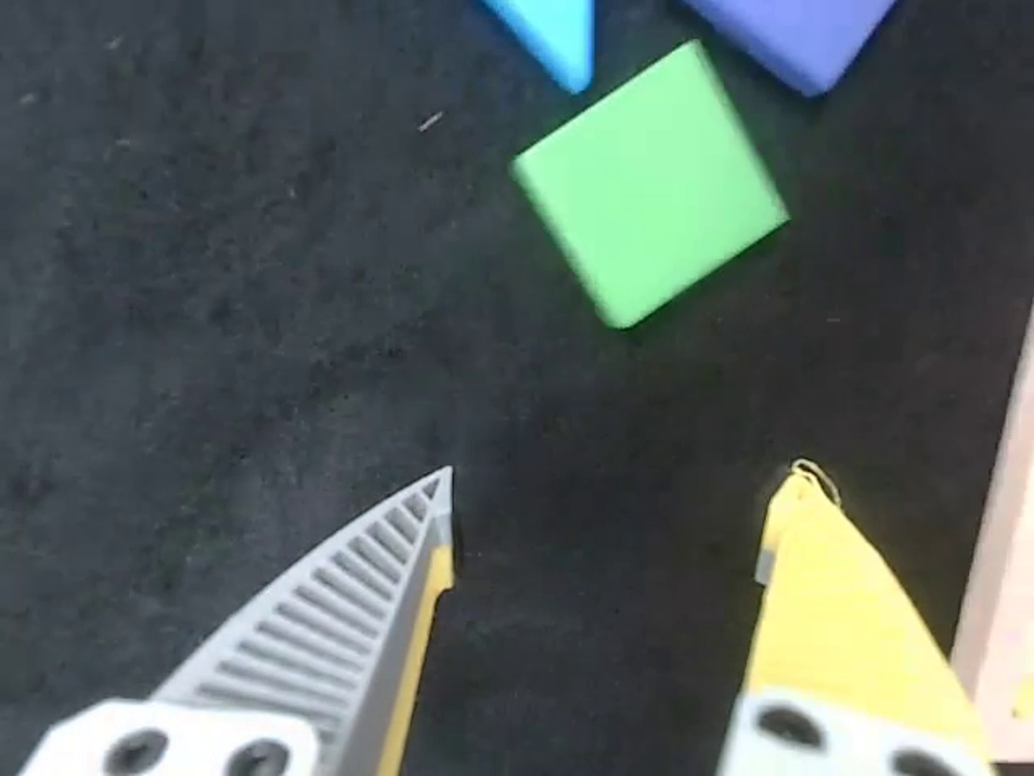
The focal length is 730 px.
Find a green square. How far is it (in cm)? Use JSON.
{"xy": [650, 181], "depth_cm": 12.5}
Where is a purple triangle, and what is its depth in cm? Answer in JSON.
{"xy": [800, 33], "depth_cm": 12.3}
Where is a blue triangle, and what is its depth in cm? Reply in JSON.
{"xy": [542, 29], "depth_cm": 11.9}
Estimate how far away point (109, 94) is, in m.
0.12
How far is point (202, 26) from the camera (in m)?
0.12
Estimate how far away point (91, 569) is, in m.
0.14
